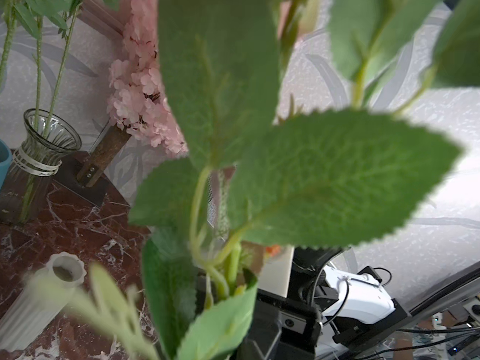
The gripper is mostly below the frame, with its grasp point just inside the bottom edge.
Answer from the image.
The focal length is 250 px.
Left or right: which way must the jaws travel to line up with the white vase at (40,303)? Reply in plain English.
Easy: left.
Robot, how far forward along the tool axis is the white vase at (40,303) from your fingertips? Reply in plain English.
Roughly 0.184 metres ahead of the tips.
